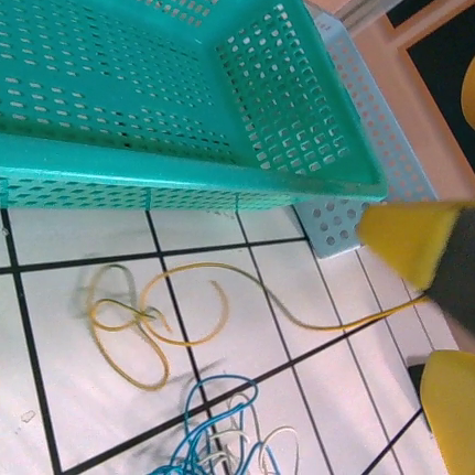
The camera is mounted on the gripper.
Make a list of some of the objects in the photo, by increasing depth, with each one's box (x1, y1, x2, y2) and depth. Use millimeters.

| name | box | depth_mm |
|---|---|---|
| blue string | [149, 375, 280, 475] | 233 |
| yellow string | [86, 262, 428, 391] | 265 |
| light blue plastic basket | [295, 6, 436, 258] | 421 |

